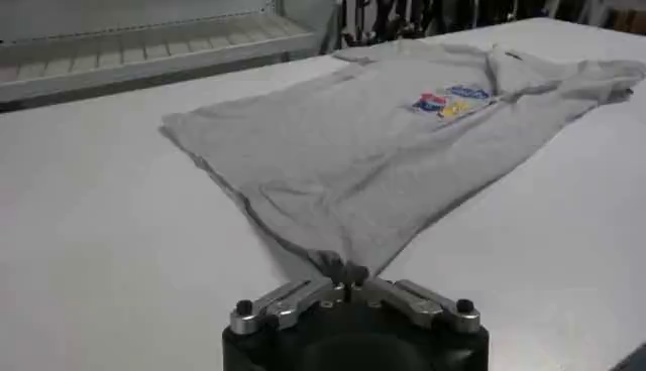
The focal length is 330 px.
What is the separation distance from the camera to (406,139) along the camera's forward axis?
387mm

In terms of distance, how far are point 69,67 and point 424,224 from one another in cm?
98.6

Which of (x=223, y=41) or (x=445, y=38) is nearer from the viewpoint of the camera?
(x=445, y=38)

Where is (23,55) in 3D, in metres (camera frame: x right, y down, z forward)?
(-0.822, -0.367, 0.908)

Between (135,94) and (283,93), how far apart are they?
0.241m

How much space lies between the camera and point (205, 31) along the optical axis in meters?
1.071

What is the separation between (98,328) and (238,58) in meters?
0.865

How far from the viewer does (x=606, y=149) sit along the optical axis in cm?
36.8

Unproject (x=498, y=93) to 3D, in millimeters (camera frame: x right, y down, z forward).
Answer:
(252, -140, 480)

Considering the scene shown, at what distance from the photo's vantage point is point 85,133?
1.409ft

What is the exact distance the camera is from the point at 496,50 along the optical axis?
1.890ft

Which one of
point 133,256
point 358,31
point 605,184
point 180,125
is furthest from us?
point 358,31

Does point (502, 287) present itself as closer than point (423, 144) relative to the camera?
Yes

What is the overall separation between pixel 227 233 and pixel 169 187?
0.100 metres

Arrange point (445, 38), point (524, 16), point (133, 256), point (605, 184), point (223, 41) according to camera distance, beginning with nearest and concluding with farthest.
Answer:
point (133, 256) → point (605, 184) → point (445, 38) → point (223, 41) → point (524, 16)

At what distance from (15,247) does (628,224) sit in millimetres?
518

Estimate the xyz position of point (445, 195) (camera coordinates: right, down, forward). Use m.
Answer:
(0.113, 0.005, 0.310)

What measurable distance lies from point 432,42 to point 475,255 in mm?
587

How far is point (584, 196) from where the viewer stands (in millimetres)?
311

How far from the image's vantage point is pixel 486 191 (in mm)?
318

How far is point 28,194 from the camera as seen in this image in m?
0.335

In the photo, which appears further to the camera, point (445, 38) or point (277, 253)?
point (445, 38)

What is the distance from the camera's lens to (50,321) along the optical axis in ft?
0.736
